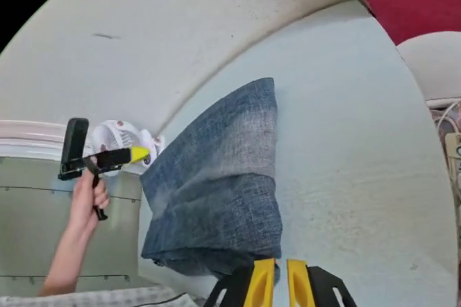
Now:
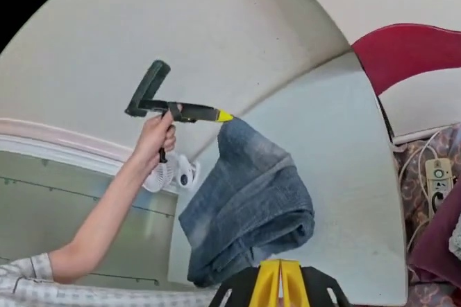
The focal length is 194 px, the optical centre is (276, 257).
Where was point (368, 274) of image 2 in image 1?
[401, 296]
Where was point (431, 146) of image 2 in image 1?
[450, 118]
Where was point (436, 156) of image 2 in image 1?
[456, 130]
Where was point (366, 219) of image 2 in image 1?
[401, 212]
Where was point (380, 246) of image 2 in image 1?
[421, 256]
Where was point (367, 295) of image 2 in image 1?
out of view
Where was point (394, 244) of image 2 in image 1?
[442, 255]
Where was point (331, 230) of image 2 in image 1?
[344, 225]
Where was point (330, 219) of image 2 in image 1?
[342, 207]
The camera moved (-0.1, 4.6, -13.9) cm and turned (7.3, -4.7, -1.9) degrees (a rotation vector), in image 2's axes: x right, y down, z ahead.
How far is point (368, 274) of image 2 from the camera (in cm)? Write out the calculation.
In image 1: (401, 296)
Lens distortion: too large to triangulate
Depth by eye ≈ 31.6 cm
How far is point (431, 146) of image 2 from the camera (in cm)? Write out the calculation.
In image 1: (450, 118)
Lens distortion: too large to triangulate
Depth by eye ≈ 44.4 cm
